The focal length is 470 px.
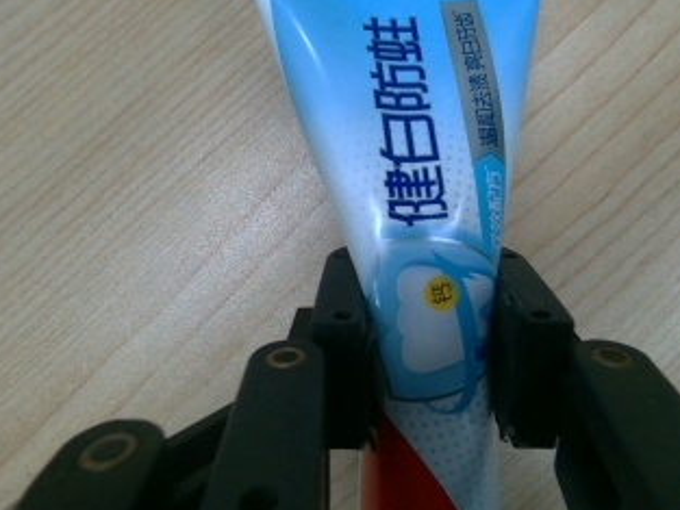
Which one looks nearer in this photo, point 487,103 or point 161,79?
point 487,103

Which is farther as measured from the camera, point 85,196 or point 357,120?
point 85,196

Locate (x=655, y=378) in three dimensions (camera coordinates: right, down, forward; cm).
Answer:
(4.4, 1.7, 6.3)

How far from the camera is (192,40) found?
0.118 metres

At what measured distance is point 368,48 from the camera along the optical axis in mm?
79

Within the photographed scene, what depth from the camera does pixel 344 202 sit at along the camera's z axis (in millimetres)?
82

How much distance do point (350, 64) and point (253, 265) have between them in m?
0.059

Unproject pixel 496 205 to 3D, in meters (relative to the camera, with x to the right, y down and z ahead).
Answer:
(0.027, -0.009, 0.080)

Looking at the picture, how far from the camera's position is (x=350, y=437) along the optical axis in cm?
8.0

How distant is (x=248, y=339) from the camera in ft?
0.401

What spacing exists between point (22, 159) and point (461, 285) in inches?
4.50

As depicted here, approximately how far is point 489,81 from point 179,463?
0.076 meters

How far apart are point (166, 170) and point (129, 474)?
0.083 meters

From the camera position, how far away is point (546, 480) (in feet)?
0.381

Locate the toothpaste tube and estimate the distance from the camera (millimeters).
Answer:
(422, 192), 79 millimeters

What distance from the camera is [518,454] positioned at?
0.381 feet

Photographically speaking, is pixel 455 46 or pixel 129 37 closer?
pixel 455 46

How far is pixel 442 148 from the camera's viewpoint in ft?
0.259
